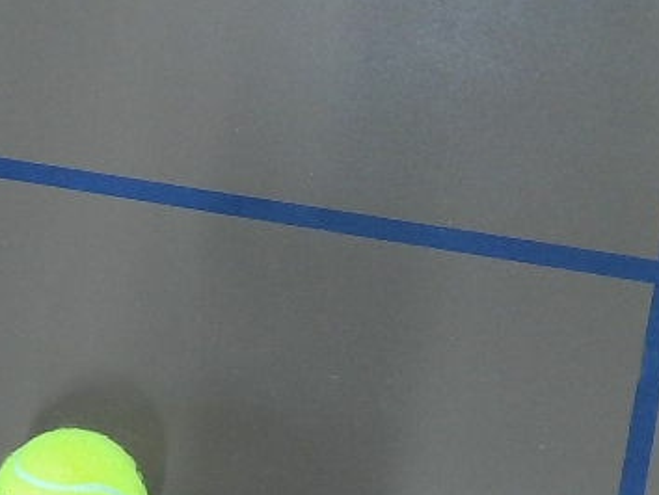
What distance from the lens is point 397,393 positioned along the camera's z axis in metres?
0.386

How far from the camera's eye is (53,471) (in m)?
0.331

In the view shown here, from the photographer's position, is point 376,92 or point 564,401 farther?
point 376,92

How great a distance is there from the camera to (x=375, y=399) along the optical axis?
0.386m

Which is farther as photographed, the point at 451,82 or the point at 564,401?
the point at 451,82

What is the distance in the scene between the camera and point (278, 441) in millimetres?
386

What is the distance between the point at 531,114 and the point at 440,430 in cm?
14.7

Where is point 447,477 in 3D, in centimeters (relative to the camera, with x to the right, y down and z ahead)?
(5.2, 10.1, 37.9)

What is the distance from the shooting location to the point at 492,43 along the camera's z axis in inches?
16.10

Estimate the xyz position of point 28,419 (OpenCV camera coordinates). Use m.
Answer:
(-0.143, 0.082, 0.393)

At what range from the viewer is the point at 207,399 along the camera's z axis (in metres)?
0.390

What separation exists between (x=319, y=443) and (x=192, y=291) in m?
0.092

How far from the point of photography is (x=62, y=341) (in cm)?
39.8

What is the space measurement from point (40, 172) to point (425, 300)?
0.195 m

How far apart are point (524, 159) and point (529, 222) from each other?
2.9 cm

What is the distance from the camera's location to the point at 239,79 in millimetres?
413

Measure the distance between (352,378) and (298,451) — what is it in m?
0.041

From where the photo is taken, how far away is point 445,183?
0.400 m

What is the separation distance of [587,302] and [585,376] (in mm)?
32

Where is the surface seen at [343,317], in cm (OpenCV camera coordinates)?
(0.6, 3.2, 39.3)

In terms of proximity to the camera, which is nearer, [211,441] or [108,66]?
[211,441]
